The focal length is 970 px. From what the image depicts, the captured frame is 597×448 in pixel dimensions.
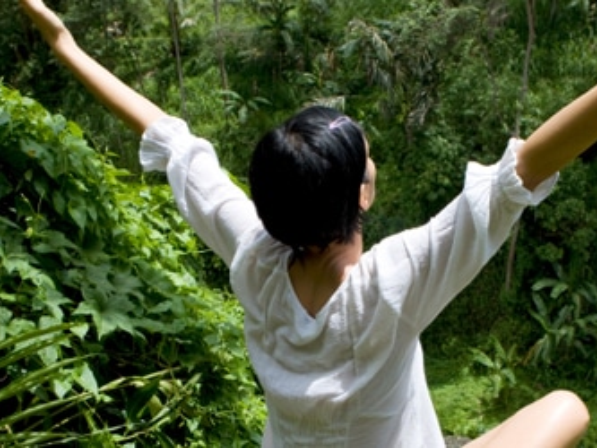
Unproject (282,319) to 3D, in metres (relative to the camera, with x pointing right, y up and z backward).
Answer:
(-0.02, -0.11, -1.15)

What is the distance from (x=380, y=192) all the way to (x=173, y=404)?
265 inches

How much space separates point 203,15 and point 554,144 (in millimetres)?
9978

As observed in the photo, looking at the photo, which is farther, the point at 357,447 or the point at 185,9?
the point at 185,9

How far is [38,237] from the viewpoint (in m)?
1.73

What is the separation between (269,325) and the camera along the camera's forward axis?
1170 mm

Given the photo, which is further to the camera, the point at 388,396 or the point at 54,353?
the point at 54,353

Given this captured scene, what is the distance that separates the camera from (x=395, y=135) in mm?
8550

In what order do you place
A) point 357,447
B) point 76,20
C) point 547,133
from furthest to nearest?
point 76,20
point 357,447
point 547,133

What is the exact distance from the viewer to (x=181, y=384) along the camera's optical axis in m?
1.78

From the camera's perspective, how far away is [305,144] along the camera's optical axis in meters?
1.05

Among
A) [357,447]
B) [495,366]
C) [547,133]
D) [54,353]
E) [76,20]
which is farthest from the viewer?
[76,20]

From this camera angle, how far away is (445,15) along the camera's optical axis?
789 cm

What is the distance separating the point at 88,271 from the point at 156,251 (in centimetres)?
27

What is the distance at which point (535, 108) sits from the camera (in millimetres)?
7588

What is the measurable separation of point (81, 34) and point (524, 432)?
9.22 m

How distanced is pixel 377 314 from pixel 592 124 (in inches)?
12.1

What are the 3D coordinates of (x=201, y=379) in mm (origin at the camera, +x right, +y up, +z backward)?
(-184, -295, -1848)

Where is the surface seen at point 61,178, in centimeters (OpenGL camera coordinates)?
(-44, 8, -181)

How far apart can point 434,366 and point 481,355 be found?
1.53 feet

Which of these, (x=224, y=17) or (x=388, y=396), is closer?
(x=388, y=396)

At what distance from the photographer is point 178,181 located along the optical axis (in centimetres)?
130

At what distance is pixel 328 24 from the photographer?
31.3ft
